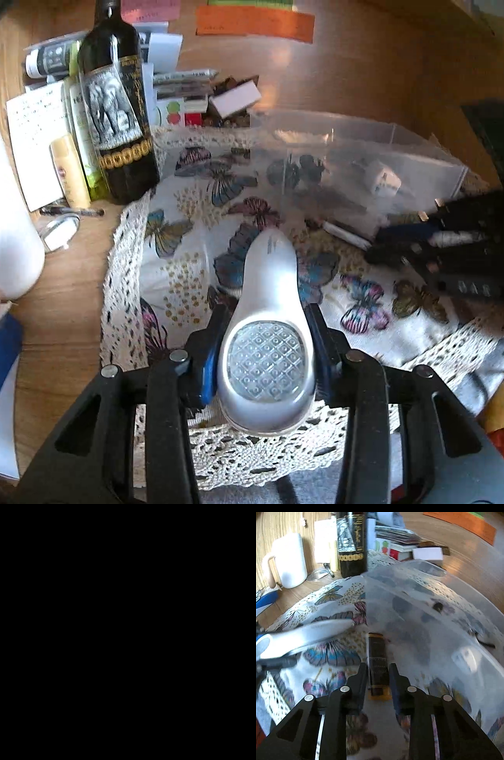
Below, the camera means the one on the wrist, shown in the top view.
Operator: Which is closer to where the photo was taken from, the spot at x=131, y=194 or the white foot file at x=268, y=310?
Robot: Going with the white foot file at x=268, y=310.
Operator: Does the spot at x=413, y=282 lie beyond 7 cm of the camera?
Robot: yes
